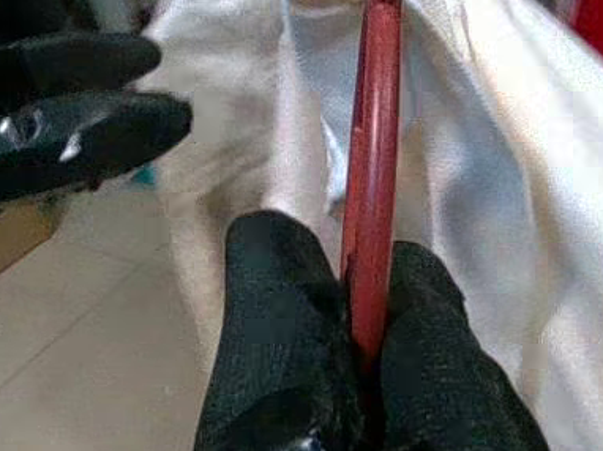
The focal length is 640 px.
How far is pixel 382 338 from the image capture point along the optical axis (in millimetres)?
70

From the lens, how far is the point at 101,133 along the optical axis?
18.6 cm

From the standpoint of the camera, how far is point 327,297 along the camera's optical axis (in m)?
0.07

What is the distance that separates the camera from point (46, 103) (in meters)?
0.18

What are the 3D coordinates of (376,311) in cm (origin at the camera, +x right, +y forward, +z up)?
(0.8, 7.1, -0.9)

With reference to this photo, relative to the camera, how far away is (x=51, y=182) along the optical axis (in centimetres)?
18.8

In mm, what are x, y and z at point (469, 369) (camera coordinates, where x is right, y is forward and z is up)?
(17, 64, -14)

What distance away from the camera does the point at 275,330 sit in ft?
0.21

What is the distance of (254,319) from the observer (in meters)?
0.07

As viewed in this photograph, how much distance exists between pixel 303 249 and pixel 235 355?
21 mm

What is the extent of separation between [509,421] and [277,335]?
2.4 cm

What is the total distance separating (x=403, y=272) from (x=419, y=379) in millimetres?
20

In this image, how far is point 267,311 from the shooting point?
68 mm

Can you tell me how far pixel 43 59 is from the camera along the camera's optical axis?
238 millimetres

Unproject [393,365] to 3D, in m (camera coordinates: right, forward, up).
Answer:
(0.009, 0.066, -0.014)

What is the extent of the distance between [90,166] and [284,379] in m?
0.15
